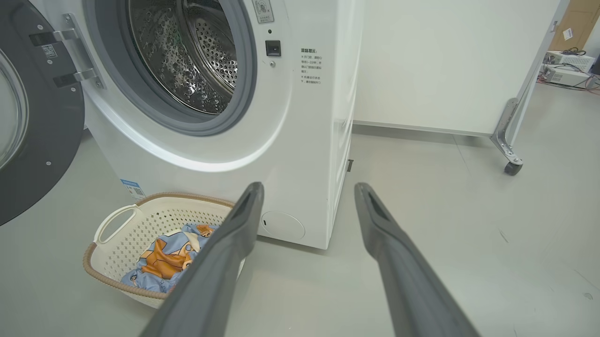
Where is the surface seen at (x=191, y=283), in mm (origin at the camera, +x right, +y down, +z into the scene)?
(-30, 27, 63)

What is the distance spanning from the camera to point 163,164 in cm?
51.1

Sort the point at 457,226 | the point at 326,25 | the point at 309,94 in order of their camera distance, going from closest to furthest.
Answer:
the point at 326,25 → the point at 309,94 → the point at 457,226

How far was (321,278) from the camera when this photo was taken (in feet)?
1.712

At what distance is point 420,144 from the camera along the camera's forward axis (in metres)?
0.971

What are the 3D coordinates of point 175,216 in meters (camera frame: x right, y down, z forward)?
(-0.316, 0.079, 0.578)

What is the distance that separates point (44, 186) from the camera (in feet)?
1.317

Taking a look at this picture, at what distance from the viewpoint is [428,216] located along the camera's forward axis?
0.660 metres

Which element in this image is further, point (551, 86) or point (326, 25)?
point (551, 86)

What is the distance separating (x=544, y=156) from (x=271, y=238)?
111.5 cm

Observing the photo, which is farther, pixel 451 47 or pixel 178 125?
pixel 451 47

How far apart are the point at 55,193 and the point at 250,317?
87.6cm

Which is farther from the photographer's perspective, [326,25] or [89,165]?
[89,165]

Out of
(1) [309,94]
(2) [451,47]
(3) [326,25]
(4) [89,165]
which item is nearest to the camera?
(3) [326,25]

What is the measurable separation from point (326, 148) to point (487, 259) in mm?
505

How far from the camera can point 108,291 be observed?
511mm

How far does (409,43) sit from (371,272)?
2.493ft

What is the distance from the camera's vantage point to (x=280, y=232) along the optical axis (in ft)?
1.813

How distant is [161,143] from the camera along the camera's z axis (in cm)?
50.0

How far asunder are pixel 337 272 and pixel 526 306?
0.398 meters

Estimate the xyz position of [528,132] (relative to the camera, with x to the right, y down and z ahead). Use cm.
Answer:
(107.4, -25.0, 103.4)

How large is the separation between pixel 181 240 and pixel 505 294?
0.716 m

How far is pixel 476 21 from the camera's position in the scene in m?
0.688
